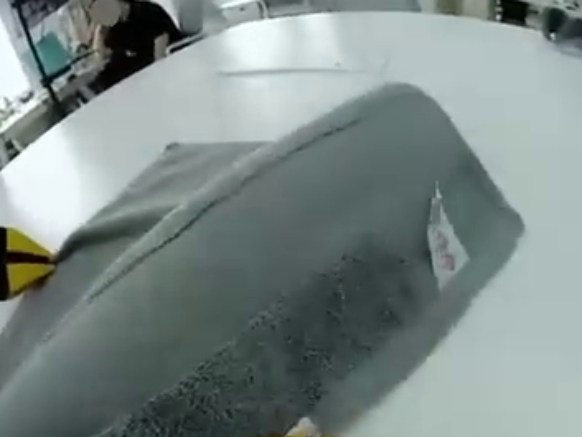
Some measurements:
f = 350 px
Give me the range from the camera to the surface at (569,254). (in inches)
~5.7 inches
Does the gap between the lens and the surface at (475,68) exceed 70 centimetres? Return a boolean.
False
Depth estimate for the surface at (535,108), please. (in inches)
~11.1 inches
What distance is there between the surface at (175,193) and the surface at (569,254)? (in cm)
~26.8 centimetres
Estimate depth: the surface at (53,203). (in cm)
~33.8 centimetres
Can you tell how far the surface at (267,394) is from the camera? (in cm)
~11.1 centimetres
